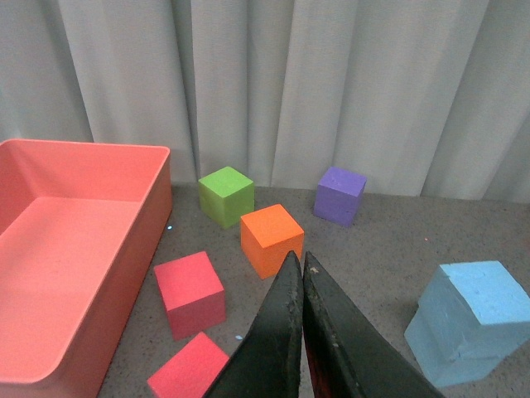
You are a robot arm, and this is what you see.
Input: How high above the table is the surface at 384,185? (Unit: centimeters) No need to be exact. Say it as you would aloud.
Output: two centimetres
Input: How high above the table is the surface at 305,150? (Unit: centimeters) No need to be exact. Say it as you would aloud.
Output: eight centimetres
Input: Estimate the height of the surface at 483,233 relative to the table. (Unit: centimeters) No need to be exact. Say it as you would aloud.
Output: zero centimetres
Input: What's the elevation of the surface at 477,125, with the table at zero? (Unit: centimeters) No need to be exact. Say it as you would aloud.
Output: fourteen centimetres
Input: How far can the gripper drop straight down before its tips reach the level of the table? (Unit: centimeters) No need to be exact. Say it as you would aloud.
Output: twenty-six centimetres
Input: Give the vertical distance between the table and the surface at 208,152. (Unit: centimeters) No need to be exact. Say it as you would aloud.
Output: seven centimetres
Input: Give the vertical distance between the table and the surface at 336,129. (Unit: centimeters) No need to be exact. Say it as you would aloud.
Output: twelve centimetres
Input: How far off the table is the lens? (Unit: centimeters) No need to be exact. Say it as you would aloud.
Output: thirty-four centimetres
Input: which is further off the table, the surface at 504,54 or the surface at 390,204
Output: the surface at 504,54
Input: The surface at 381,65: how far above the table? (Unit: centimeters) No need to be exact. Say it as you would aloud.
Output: twenty-two centimetres
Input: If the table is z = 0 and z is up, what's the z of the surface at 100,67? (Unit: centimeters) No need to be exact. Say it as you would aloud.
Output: nineteen centimetres
